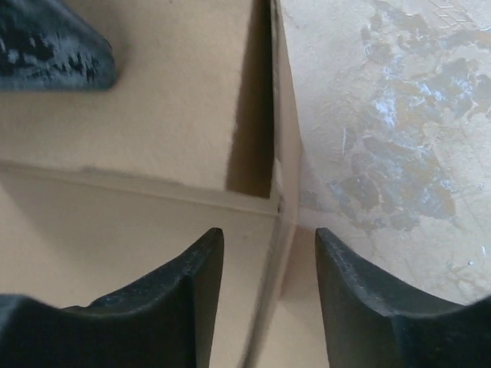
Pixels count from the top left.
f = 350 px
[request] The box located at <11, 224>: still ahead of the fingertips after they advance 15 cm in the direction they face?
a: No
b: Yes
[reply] a: No
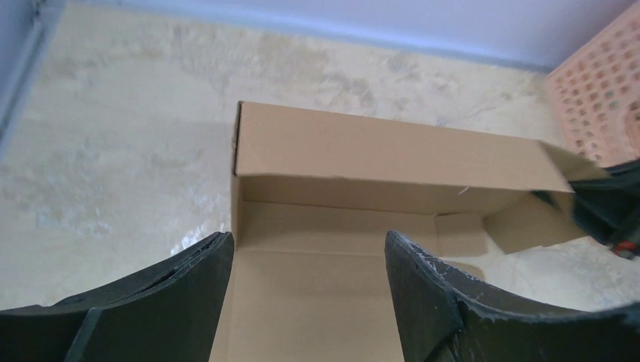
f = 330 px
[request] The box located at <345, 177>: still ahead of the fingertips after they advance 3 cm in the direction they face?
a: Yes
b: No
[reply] a: Yes
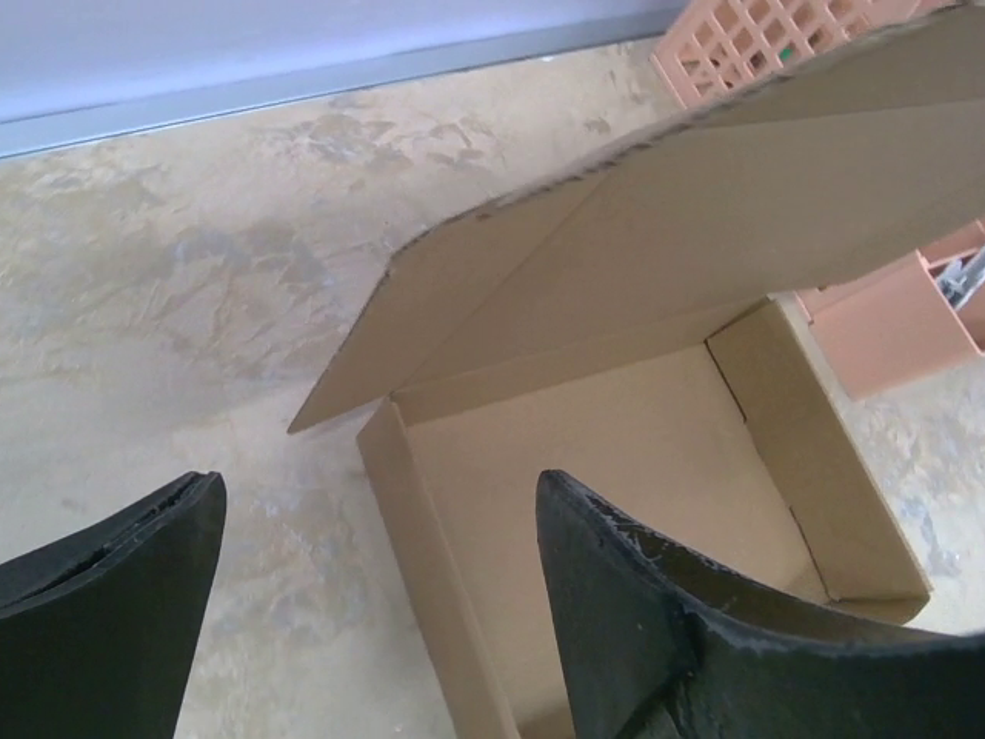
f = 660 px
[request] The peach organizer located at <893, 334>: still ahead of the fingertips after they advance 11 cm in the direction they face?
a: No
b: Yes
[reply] b: Yes
